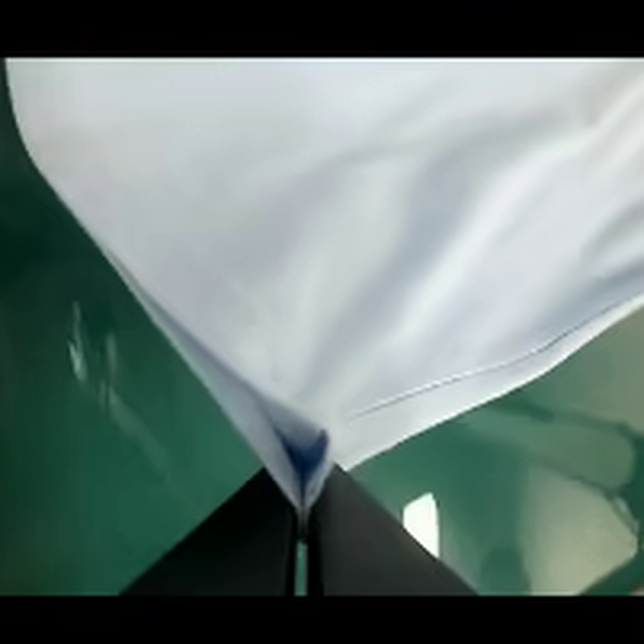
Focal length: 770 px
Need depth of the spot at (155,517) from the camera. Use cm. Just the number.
27.4

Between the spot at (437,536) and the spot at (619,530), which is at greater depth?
spot at (619,530)

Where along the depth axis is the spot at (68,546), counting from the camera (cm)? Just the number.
25.6

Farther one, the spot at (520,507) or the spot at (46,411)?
spot at (520,507)

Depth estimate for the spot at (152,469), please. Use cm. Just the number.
26.6

